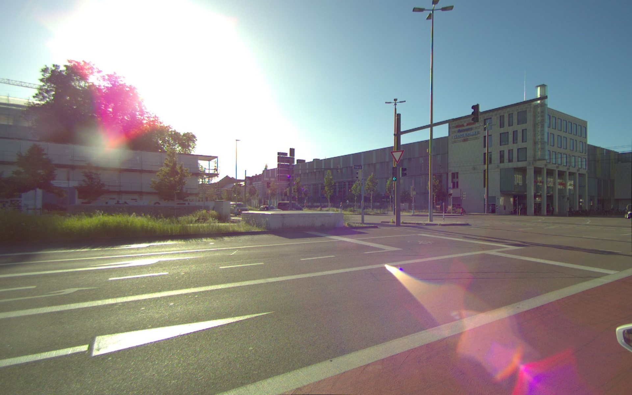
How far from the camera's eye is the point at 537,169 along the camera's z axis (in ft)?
233

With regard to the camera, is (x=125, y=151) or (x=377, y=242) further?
(x=125, y=151)

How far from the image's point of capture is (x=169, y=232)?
11.5m

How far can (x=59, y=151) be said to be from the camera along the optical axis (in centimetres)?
3934

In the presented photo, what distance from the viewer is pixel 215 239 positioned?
1040 cm

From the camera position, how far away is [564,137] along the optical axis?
71.2 metres

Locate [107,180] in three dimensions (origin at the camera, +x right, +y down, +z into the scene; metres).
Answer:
(-27.27, -2.39, 41.98)

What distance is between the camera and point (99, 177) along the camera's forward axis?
4153cm

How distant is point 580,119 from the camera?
7571 cm

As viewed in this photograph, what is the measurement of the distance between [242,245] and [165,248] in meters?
2.01

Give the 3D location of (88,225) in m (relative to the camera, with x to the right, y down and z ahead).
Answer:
(-7.46, 0.81, 10.50)

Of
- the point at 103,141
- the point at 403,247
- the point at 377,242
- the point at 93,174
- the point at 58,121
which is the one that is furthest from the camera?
the point at 58,121

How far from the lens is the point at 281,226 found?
14.0m

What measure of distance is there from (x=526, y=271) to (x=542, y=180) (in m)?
72.0

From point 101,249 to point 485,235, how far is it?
13093 mm

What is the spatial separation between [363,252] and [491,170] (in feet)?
229

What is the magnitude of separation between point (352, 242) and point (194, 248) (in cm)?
470

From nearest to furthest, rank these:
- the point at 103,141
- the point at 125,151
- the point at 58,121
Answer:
the point at 125,151 → the point at 103,141 → the point at 58,121

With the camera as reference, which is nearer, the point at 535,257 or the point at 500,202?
the point at 535,257

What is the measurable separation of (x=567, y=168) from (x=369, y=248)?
82881mm

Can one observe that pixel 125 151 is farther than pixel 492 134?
No

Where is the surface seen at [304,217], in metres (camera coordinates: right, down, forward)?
(-0.65, 0.77, 14.83)

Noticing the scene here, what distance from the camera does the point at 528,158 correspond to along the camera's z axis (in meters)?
62.7
